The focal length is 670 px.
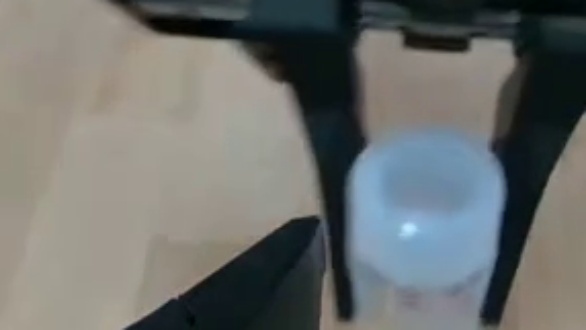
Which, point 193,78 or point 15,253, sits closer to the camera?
point 15,253

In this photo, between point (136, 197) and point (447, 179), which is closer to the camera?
point (447, 179)

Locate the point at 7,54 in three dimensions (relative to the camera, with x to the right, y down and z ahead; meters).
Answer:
(-0.123, -0.049, 0.310)

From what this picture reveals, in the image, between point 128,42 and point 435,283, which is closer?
point 435,283

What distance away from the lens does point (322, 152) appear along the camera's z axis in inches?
6.81

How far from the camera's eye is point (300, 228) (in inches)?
3.98

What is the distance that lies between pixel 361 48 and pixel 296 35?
15.2 cm

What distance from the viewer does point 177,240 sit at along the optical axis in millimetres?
265

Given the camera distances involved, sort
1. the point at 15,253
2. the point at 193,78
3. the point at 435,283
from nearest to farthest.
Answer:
the point at 435,283 < the point at 15,253 < the point at 193,78

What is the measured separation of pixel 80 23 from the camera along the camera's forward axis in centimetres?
31.7

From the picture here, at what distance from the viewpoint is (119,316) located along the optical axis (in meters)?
0.253

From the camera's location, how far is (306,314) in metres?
0.094

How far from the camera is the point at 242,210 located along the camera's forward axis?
27.0cm

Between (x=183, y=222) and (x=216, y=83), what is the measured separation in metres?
0.066

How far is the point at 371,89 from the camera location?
0.295m

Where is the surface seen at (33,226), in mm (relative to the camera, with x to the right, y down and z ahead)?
(-96, 22, 271)

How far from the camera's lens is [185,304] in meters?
0.077

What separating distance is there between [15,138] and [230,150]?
87mm

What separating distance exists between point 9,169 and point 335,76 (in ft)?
0.559

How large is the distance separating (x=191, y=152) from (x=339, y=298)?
117 millimetres

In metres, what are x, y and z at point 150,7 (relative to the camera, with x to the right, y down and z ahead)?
(-0.036, -0.042, 0.180)

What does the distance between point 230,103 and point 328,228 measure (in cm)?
12.9

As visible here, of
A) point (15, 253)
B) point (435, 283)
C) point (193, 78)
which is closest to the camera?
point (435, 283)
